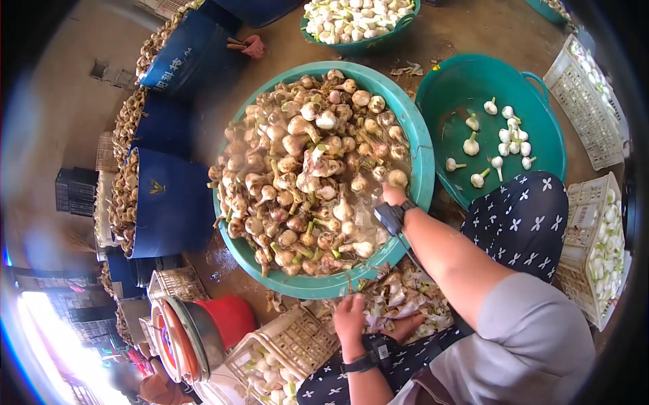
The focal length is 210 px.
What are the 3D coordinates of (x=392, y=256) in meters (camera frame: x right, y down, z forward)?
(0.169, 0.122, 0.466)

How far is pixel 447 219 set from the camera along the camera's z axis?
568 mm

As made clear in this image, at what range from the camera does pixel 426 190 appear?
1.460 ft

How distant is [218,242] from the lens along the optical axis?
39.74 inches

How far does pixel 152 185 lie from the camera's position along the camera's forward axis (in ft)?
2.258

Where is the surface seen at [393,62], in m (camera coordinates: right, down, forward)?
(0.310, -0.610, 0.697)

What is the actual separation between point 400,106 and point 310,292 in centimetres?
56.4

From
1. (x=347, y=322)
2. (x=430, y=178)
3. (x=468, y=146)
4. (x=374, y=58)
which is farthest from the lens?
(x=374, y=58)

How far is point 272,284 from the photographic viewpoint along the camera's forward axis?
58.4 centimetres

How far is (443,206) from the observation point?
590 millimetres

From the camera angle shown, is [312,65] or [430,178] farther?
[312,65]

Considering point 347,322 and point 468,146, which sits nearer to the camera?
point 347,322

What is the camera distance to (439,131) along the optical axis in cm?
59.8

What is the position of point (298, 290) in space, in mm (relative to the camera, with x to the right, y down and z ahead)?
(-64, 241, 550)

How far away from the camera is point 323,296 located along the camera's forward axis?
53.4 cm

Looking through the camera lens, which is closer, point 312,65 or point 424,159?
point 424,159

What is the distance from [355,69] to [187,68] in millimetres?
913

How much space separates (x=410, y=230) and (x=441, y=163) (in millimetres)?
380

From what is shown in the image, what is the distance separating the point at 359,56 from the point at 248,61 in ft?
2.518

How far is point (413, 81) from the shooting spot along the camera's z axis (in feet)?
2.187

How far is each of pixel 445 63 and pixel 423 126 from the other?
0.279 meters

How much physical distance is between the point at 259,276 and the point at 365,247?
33.9 cm

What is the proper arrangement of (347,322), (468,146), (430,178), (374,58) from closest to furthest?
(347,322) → (430,178) → (468,146) → (374,58)
